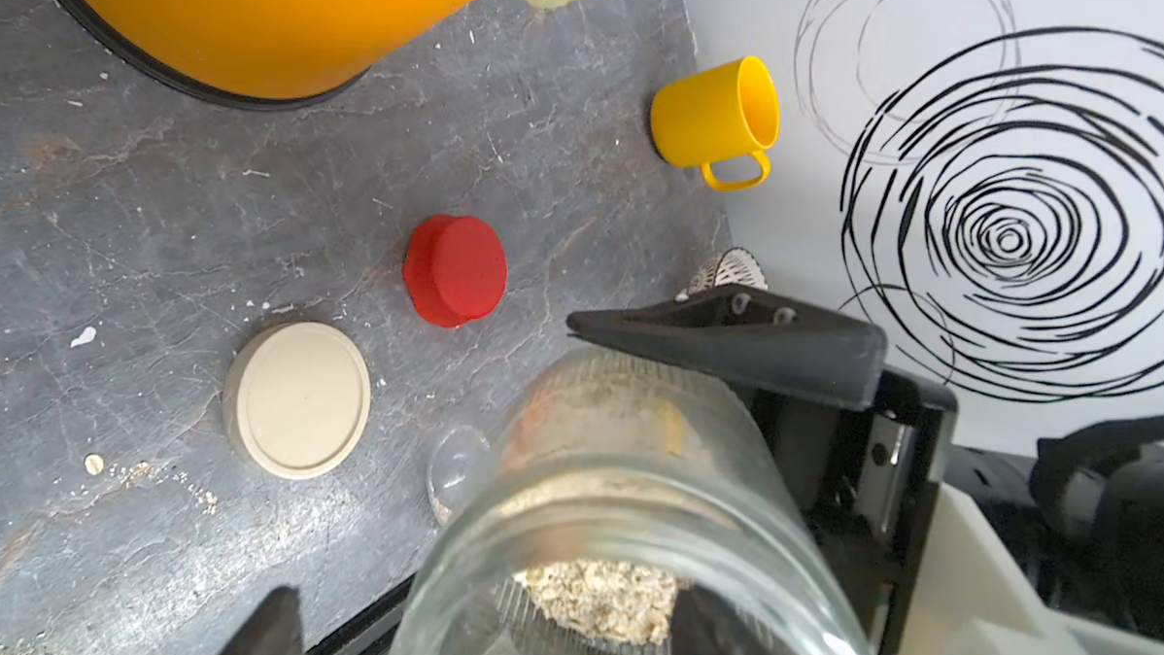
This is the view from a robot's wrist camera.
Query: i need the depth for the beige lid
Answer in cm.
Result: 35.4 cm.
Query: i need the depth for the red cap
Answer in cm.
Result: 42.2 cm.
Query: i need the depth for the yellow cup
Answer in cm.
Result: 58.9 cm.
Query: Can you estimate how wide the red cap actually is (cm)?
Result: 7.1 cm.
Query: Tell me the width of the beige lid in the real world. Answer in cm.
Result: 8.1 cm.
